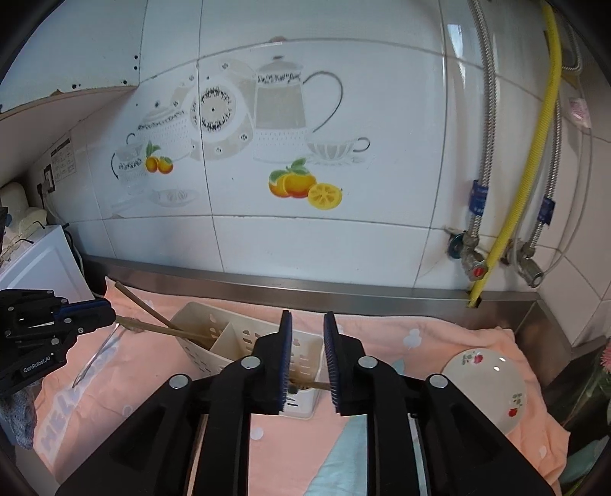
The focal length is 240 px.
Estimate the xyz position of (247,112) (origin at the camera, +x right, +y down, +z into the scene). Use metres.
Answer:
(-0.074, -0.190, 0.254)

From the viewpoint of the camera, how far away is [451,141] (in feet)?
0.754

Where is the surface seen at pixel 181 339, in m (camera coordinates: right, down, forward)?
(-0.153, 0.100, 0.252)

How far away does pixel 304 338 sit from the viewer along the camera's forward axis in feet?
0.856

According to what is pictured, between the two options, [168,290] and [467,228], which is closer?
[467,228]

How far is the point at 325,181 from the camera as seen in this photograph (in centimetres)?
29.2

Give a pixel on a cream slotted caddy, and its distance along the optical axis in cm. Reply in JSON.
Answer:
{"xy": [199, 311], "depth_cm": 29.7}

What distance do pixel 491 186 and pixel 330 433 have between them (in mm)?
418

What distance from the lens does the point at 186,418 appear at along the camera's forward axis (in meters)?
0.052

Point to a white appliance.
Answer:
[42,260]

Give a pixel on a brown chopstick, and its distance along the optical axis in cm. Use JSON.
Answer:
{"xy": [164, 331], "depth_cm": 22.3}

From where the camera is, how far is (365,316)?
36.6 cm

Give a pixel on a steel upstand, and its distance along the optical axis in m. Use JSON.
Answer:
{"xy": [344, 290], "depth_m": 0.363}

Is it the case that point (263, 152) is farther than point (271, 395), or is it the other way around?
point (263, 152)

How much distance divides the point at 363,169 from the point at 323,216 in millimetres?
84

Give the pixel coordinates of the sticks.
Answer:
(315, 385)

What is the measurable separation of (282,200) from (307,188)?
0.128ft

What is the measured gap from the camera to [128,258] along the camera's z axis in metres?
0.437

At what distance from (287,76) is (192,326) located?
0.351m

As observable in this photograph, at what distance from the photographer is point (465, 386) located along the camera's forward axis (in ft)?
0.936

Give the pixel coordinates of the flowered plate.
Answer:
(493,385)

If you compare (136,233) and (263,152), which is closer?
(263,152)

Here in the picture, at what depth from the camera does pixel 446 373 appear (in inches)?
11.84
